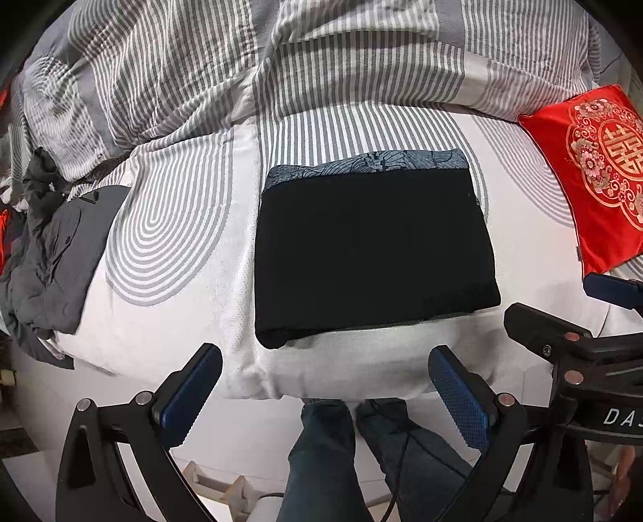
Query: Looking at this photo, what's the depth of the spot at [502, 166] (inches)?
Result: about 13.4 inches
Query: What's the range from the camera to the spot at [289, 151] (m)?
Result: about 0.404 meters
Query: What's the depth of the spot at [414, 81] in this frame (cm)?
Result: about 32.8 centimeters
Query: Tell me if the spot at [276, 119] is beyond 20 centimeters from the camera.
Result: yes
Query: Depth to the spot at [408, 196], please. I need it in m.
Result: about 0.257 meters
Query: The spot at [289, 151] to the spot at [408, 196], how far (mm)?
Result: about 253 millimeters
